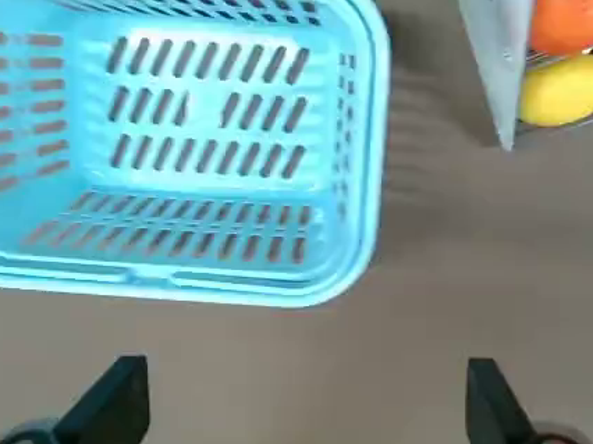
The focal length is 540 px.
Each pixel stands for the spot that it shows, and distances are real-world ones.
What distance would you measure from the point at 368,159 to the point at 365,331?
11.19 inches

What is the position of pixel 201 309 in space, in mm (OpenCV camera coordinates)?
(-102, 94, 600)

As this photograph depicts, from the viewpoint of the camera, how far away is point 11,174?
463 millimetres

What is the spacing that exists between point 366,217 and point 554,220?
0.899 ft

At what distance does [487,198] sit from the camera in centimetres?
53.6

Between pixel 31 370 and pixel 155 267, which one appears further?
pixel 31 370

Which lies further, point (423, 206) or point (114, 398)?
point (423, 206)

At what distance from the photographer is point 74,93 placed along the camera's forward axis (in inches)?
20.92

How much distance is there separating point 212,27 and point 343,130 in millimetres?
172

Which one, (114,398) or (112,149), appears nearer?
(114,398)

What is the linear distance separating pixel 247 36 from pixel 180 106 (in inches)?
3.75

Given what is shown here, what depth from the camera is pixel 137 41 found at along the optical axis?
0.521 m

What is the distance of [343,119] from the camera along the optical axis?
447 millimetres

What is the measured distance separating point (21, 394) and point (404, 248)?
1.530ft

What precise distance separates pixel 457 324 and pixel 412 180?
0.555ft

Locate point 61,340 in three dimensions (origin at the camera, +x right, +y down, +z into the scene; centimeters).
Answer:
(-25.8, 13.0, 62.5)

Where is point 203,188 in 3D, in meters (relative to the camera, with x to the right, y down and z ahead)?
(-0.093, -0.035, 0.556)

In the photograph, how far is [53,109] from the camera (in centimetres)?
50.8

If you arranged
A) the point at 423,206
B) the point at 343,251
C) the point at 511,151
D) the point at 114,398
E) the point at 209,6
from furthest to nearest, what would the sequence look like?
the point at 423,206 > the point at 511,151 > the point at 209,6 > the point at 343,251 > the point at 114,398

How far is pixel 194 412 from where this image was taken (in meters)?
0.639

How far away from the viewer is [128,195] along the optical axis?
0.545m

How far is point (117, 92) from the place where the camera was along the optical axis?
0.538 metres

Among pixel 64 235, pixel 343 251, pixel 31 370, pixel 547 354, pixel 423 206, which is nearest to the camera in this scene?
pixel 343 251
